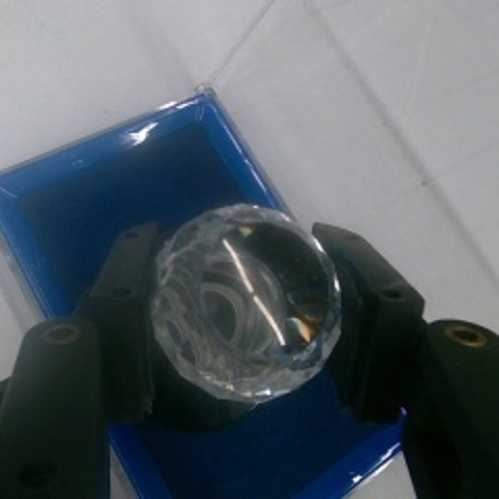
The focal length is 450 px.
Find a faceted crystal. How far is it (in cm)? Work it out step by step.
Position in the image: (246, 292)
Opposite edges: (244, 206), (244, 400)
Size in pixels = 400 − 206 = 194 px
Physical size ≈ 3.7 cm
Depth = focal length × physical size ÷ size in pixels = 450 × 3.7 ÷ 194 = 8.6 cm
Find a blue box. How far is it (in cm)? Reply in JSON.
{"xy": [167, 167], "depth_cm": 15.0}
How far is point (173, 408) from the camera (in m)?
0.110
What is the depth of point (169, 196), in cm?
14.7
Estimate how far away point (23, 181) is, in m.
0.138
